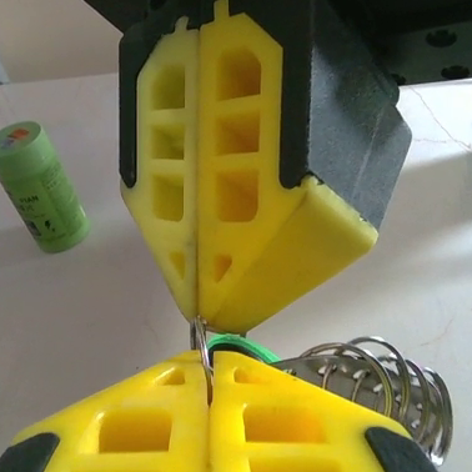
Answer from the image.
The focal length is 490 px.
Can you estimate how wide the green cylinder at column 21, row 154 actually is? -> around 48 millimeters
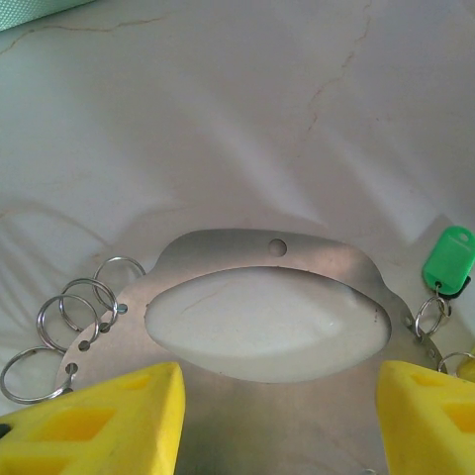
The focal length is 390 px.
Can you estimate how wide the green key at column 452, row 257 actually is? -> around 23 millimeters
